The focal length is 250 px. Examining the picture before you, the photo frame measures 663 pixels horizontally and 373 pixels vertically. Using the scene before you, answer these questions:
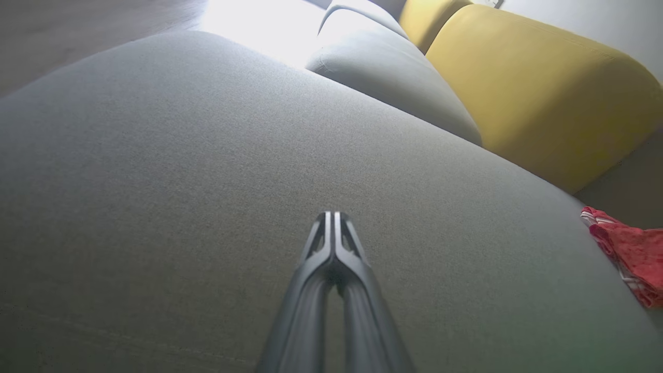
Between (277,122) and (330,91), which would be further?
(330,91)

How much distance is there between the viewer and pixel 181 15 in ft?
4.394

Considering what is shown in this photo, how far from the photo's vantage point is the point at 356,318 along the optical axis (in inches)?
2.48

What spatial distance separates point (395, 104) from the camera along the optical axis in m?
0.664

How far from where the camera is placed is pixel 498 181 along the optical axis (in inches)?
16.00

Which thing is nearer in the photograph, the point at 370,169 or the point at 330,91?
the point at 370,169

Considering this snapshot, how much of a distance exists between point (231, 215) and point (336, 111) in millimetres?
230

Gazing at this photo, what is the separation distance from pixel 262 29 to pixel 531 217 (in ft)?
6.330

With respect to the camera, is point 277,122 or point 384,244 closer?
point 384,244

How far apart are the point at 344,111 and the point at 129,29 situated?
128.2 centimetres

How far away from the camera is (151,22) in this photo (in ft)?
3.819

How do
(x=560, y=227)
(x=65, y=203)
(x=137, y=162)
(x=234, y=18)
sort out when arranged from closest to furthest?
(x=65, y=203) < (x=137, y=162) < (x=560, y=227) < (x=234, y=18)

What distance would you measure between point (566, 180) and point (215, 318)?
0.967 meters

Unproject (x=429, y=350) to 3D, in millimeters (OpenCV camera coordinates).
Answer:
(76, 120, 195)

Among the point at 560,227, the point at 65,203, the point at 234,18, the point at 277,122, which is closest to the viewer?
the point at 65,203

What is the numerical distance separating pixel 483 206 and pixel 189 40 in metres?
0.486

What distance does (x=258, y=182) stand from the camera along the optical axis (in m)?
0.218

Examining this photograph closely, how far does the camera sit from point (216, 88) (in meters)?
0.288

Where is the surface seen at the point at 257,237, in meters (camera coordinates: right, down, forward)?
(-0.056, 0.030, 0.189)

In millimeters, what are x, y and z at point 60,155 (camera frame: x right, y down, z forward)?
(-196, -30, 172)

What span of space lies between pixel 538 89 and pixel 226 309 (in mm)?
896

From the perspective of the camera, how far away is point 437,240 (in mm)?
258

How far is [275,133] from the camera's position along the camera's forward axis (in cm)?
26.8
